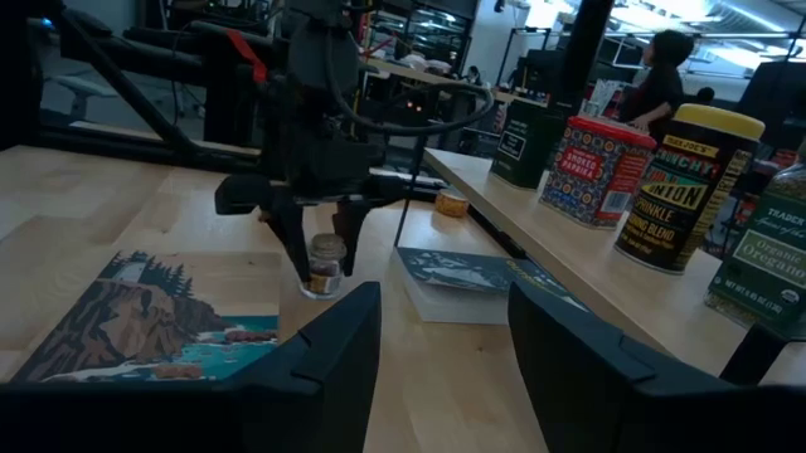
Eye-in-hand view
Counting objects from the left edge of the photo, would the book at column 457, row 283 be counted before the jar at column 325, row 249?
Answer: no
If the gripper must avoid moving toward the jar at column 325, row 249, should it shift left or right in the camera image?
Answer: right
